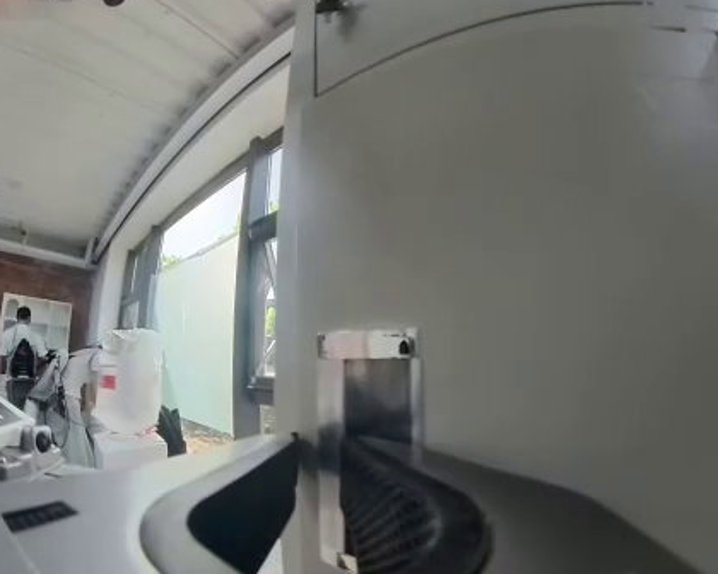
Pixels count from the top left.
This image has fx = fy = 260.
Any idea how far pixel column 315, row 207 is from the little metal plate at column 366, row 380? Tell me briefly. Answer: approx 9.7cm
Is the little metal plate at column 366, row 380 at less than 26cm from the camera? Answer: Yes
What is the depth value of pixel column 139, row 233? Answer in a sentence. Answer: I'd estimate 228.7cm.
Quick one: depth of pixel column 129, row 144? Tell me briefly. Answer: Roughly 149.9cm from the viewpoint.
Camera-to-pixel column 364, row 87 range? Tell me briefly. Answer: Around 15.4cm.
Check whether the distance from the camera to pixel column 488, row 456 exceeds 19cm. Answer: No
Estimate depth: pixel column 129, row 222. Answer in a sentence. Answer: It's about 205.8cm away.
